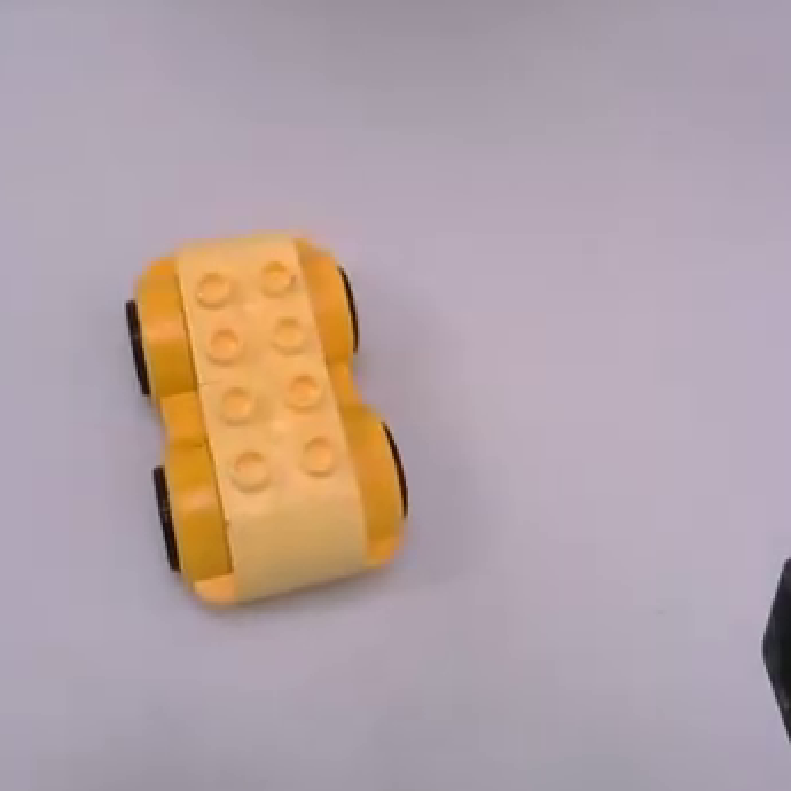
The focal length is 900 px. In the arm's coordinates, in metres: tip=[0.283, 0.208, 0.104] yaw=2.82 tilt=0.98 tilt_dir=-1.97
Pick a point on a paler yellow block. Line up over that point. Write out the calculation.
Paler yellow block: pixel (283, 487)
Going straight down, the gripper lands at: (272, 722)
Gap right in the picture ~ -0.002 m
Gap up in the picture ~ 0.046 m
Picture right, in the arm's axes = (cos(yaw), sin(yaw)) = (cos(2.82), sin(2.82)) = (-0.949, 0.316)
Picture up, in the arm's axes = (-sin(yaw), cos(yaw)) = (-0.316, -0.949)
Move = gap right * picture right + gap up * picture up = -0.002 * (-0.949, 0.316) + 0.046 * (-0.316, -0.949) = (-0.013, -0.044) m
Goal = tip + move = (0.283, 0.208) + (-0.013, -0.044) = (0.270, 0.164) m
Distance to move = sqrt((-0.013)**2 + (-0.044)**2) = 0.046 m
Lined up before moving (within 0.02 m)? 0.046 >= 0.02, so no
